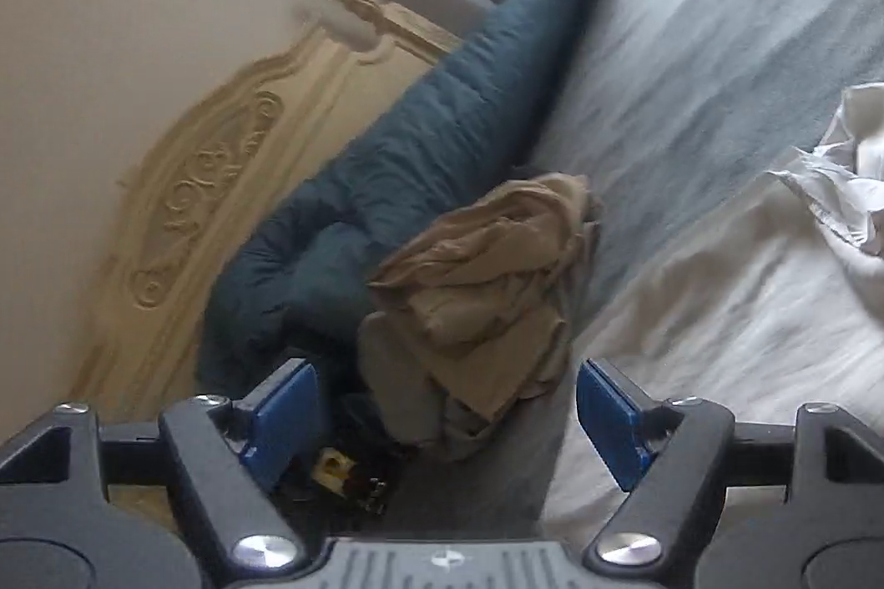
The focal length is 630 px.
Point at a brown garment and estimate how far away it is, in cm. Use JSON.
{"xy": [469, 329], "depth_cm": 78.4}
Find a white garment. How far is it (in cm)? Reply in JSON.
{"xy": [729, 314], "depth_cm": 45.1}
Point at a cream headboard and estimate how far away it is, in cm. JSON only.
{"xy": [288, 111], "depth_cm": 180.0}
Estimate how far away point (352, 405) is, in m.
1.084
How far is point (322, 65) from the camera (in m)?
1.903
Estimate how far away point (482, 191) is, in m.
1.225
